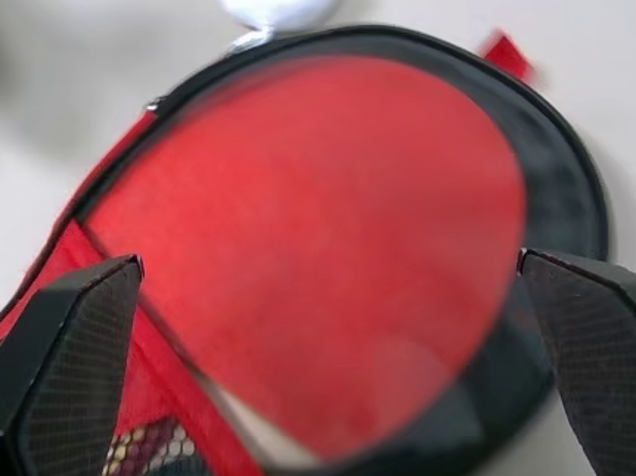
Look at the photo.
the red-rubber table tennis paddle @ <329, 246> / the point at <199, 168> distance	6.2 cm
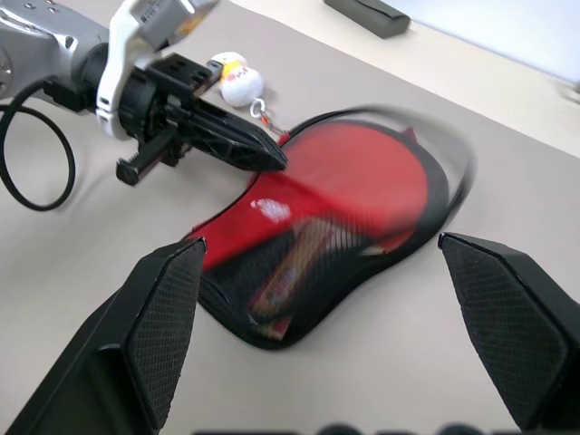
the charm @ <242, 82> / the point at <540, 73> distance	50.3 cm
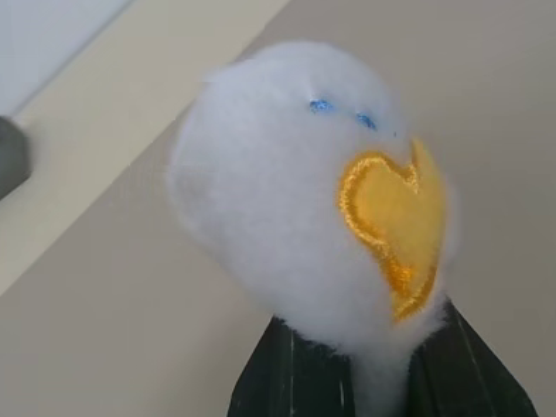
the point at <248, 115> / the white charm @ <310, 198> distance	1.4 cm
